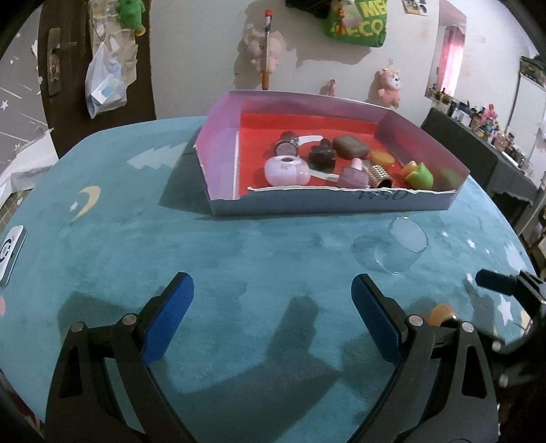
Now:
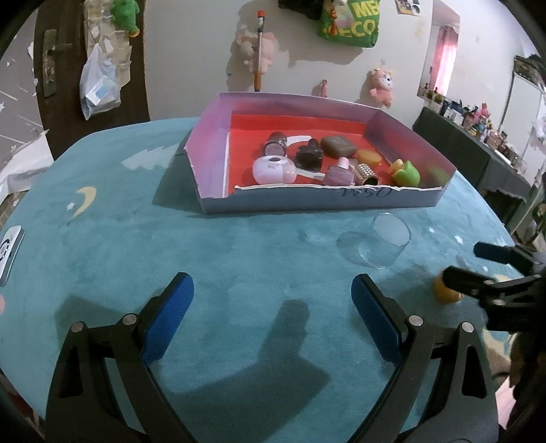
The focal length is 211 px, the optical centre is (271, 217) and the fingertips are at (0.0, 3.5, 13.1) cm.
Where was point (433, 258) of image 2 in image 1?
[445, 262]
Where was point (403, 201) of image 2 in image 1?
[418, 204]
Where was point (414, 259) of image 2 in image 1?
[427, 264]
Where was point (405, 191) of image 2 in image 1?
[420, 194]
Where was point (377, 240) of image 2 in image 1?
[392, 245]
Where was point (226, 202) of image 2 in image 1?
[236, 204]
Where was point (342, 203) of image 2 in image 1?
[357, 206]
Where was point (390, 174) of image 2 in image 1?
[403, 176]
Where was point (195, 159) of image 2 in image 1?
[204, 158]
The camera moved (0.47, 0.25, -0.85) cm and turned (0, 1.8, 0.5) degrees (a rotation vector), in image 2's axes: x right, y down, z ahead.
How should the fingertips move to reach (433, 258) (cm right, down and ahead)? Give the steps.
In image 1: (445, 262)
Lens distortion: too large to triangulate
Depth ≈ 17.4 cm
Right of the camera ≈ 17.4 cm
Down from the camera ≈ 4.4 cm
Offset = (right, down, depth) - fingertips = (17.4, 4.4, 17.4) - (0.0, 3.5, 13.1) = (17.4, 0.9, 4.3) cm
Between the fingers? no
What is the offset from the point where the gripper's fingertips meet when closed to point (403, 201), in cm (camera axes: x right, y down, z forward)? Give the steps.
In image 1: (418, 204)
Lens distortion: too large to triangulate
Depth ≈ 21.2 cm
Right of the camera ≈ 15.5 cm
Down from the camera ≈ -1.9 cm
Offset = (right, down, depth) - fingertips = (15.5, -1.9, 21.2) - (0.0, 3.5, 13.1) = (15.5, -5.4, 8.1) cm
Between the fingers? no
